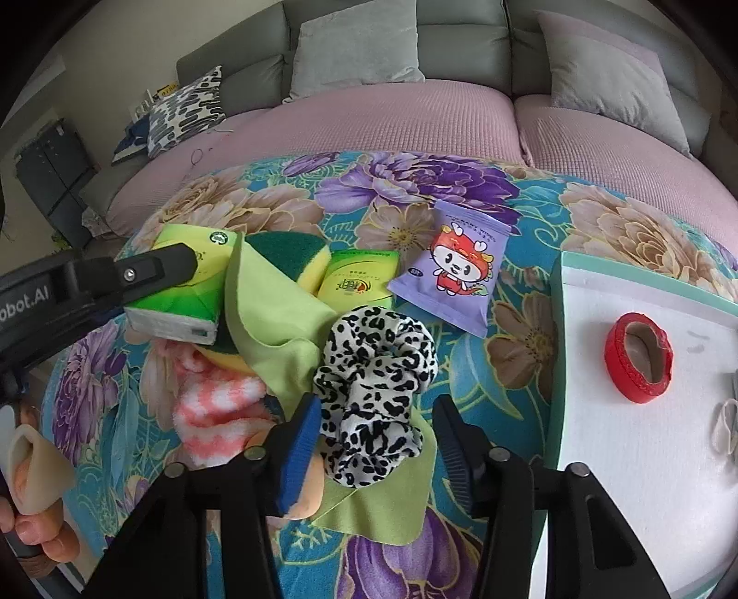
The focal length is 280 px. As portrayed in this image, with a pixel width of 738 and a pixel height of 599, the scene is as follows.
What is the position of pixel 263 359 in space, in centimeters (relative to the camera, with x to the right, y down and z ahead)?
(-5.0, 1.6, 12.2)

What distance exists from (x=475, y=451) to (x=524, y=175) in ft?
0.932

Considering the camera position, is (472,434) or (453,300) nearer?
(472,434)

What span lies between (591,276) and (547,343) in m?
0.060

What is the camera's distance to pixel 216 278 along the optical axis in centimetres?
12.1

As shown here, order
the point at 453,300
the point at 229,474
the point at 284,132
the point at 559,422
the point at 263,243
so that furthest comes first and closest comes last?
the point at 284,132 → the point at 263,243 → the point at 453,300 → the point at 559,422 → the point at 229,474

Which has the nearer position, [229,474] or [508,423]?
[229,474]

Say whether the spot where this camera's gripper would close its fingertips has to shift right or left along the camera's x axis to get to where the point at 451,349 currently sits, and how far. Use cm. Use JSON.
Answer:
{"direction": "right", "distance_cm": 4.4}

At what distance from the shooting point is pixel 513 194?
222 mm

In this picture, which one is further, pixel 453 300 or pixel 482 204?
pixel 482 204

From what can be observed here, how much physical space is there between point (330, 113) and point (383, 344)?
0.526 metres

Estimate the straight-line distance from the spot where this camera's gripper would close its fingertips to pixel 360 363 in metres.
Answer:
0.020

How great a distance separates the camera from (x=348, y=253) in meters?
0.186

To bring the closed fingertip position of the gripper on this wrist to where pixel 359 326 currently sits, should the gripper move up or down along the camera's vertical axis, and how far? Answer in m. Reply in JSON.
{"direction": "up", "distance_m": 0.036}

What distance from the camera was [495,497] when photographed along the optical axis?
6.2 centimetres

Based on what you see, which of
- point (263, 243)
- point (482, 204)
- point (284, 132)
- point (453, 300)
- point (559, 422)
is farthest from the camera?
point (284, 132)

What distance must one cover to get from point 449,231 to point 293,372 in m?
0.126

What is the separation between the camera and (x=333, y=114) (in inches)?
16.89

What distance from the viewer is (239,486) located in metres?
0.061

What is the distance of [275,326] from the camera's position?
0.382 ft

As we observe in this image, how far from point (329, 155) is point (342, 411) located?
34.1 centimetres

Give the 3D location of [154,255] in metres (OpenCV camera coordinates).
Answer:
(-0.093, -0.030, 0.091)

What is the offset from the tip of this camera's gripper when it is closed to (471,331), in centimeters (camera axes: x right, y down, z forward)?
(5.3, -3.3, 2.4)

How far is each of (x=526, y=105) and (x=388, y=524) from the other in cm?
80.6

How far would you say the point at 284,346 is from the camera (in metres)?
0.121

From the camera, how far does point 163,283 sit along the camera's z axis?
0.318 ft

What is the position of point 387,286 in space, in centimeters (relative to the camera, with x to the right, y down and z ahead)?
(0.8, -2.2, 16.3)
